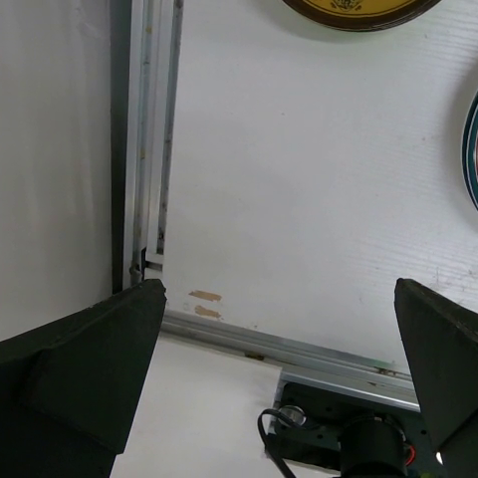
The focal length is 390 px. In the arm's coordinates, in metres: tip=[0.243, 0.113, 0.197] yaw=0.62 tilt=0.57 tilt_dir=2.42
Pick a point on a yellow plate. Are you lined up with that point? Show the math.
Yellow plate: at (354, 15)
Where the gripper would land: (316, 190)
Offset right in the picture ≈ 0.026 m
Offset up in the picture ≈ 0.122 m
Picture right, in the arm's axes = (cos(yaw), sin(yaw)) = (cos(0.62), sin(0.62)) = (0.814, 0.581)
Picture up, in the arm's axes = (-sin(yaw), cos(yaw)) = (-0.581, 0.814)
Move = offset right × picture right + offset up × picture up = 0.026 × (0.814, 0.581) + 0.122 × (-0.581, 0.814) = (-0.050, 0.114) m
Goal = tip + move = (0.243, 0.113) + (-0.050, 0.114) = (0.193, 0.227) m
Length of the move = √((-0.050)² + 0.114²) = 0.124 m
Lined up (within 0.02 m)? 0.124 ≥ 0.02, so no
